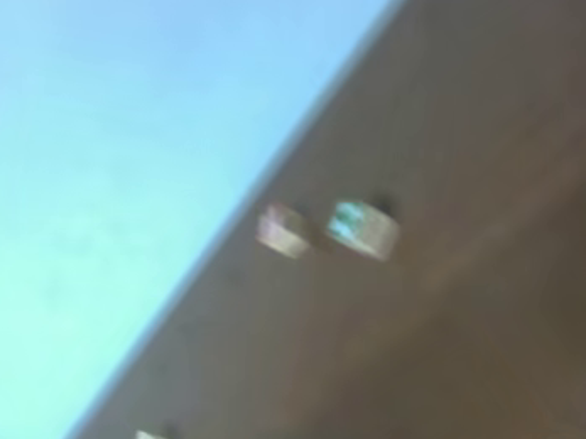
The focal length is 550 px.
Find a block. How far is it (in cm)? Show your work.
Position in the image: (362, 228)
Endpoints: (333, 212), (394, 243)
Apparent size = sqrt((394 - 333)^2 + (243 - 212)^2) = 68 px
Actual size: about 5.1 cm
Distance from the camera = focal length * actual size / apparent size = 550 * 5.1 / 68 = 41.2 cm
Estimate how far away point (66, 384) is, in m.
1.034
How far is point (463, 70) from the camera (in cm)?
39.6
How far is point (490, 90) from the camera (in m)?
0.361
